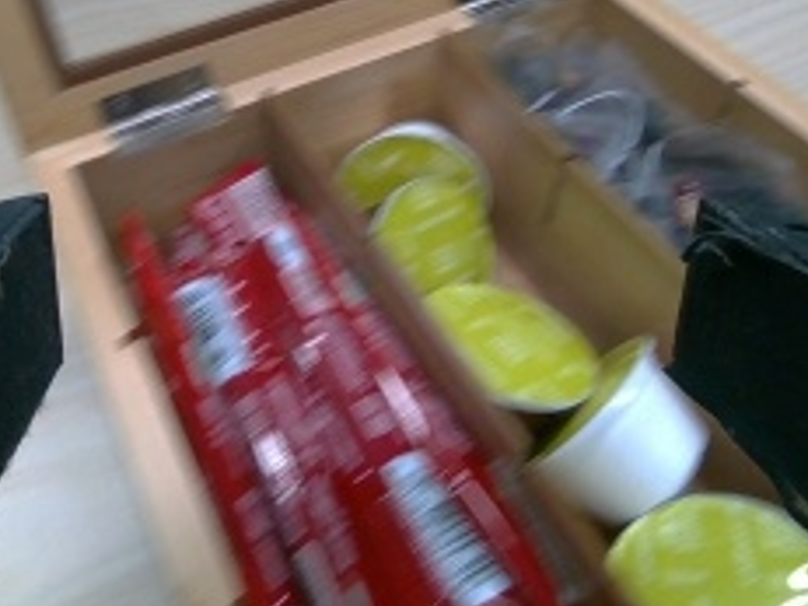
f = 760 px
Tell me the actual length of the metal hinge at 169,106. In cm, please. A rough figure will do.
4 cm
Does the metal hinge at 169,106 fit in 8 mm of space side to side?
nope
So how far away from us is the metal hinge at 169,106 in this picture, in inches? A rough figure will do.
10 in
